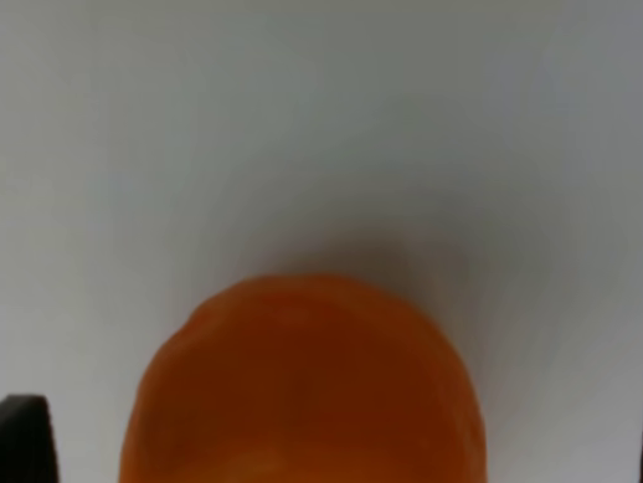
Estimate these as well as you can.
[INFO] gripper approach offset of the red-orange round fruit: 11 millimeters.
